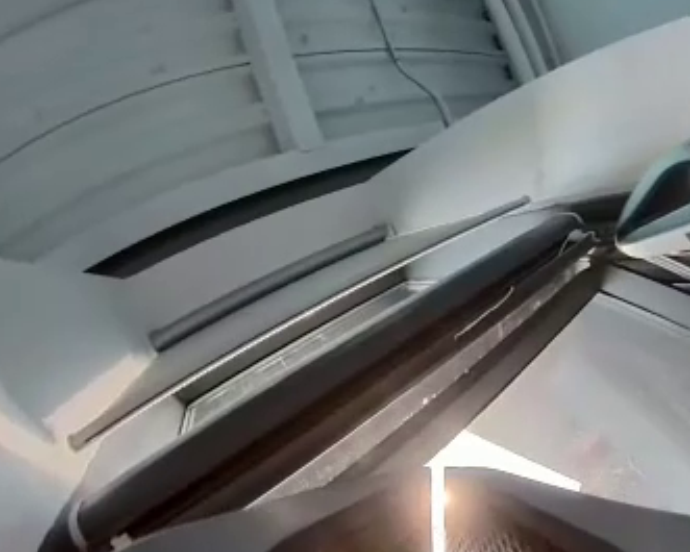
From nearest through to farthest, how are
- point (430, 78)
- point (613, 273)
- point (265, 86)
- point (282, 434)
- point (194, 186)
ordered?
point (282, 434) → point (613, 273) → point (194, 186) → point (265, 86) → point (430, 78)

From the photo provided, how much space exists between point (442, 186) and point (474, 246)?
0.179 m

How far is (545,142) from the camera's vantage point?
46.1 centimetres

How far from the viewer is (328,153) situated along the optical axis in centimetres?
115.8

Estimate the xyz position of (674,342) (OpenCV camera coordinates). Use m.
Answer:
(0.414, 0.078, 0.254)

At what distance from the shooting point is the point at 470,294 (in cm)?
29.6

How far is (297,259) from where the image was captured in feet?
3.175

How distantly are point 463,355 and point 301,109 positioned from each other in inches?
44.47

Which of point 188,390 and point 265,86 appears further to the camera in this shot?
point 265,86

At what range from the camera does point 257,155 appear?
4.176 ft

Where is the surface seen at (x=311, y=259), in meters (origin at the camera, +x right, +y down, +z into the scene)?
(-0.097, -0.049, 0.955)

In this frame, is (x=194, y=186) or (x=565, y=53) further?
(x=565, y=53)

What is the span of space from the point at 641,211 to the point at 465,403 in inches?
9.08

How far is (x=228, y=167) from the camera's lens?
1237mm

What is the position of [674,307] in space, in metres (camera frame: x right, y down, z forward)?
(0.436, 0.031, 0.273)

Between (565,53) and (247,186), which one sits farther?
(565,53)

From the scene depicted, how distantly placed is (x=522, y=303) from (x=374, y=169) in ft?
3.462

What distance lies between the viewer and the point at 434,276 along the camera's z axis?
0.869m

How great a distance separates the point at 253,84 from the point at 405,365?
1.393m

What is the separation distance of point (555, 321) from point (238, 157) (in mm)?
1255

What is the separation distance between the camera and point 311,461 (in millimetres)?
210

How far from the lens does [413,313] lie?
28.5cm

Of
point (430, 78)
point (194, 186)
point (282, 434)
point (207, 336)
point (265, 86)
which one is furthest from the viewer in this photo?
point (430, 78)
